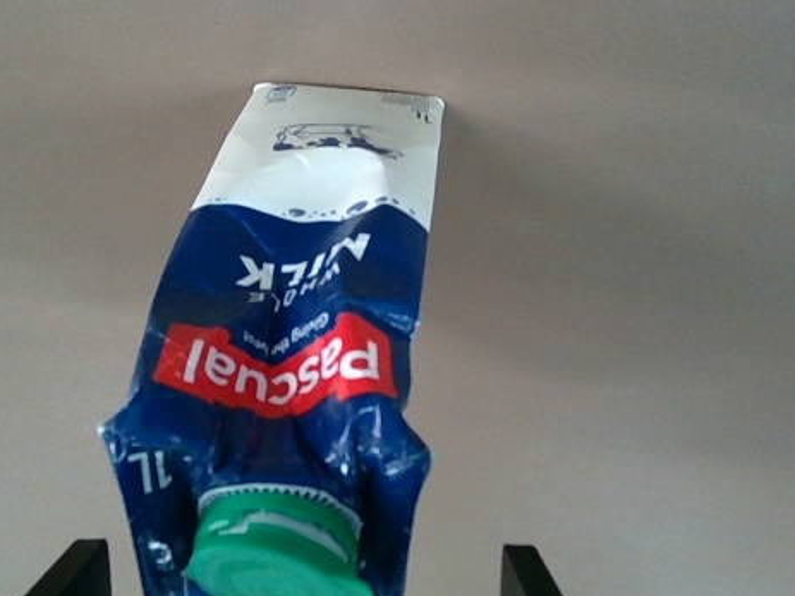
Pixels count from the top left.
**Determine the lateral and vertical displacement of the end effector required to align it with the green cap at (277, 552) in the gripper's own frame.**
Jog 0.1 inches to the left and 1.1 inches up.

